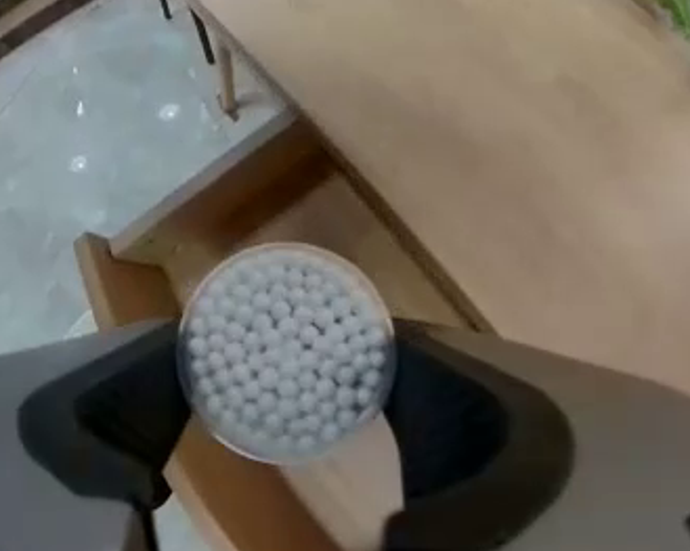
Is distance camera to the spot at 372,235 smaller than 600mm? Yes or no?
Yes.
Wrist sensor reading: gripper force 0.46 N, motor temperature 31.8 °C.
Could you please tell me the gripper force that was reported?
0.46 N.
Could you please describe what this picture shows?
A gripper with dark fingertips holds a round container of small white balls or swabs above an open wooden drawer, beside a light wooden surface and a pale, shiny floor.
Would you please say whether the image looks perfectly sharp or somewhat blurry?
Somewhat blurry.
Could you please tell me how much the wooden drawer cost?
Sorry, the photo can't tell me that.
